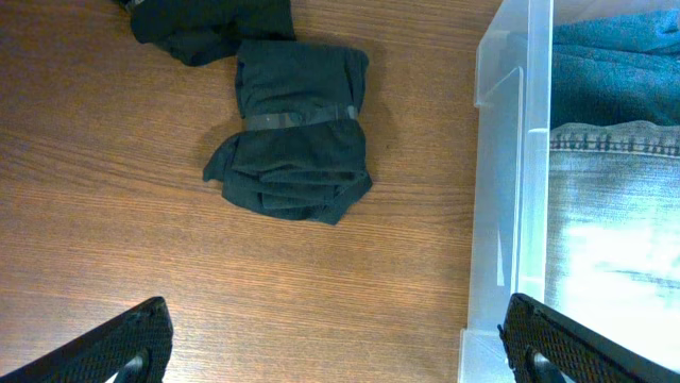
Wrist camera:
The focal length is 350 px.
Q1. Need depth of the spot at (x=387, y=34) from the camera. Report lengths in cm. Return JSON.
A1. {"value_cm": 34.0}

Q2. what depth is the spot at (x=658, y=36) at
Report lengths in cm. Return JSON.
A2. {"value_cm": 27.2}

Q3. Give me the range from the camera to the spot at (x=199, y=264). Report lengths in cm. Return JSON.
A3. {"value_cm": 31.6}

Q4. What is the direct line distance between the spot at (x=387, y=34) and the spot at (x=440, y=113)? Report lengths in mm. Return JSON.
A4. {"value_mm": 94}

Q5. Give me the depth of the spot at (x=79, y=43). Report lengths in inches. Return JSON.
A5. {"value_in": 13.3}

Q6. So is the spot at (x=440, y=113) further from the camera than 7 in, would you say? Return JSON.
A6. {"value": true}

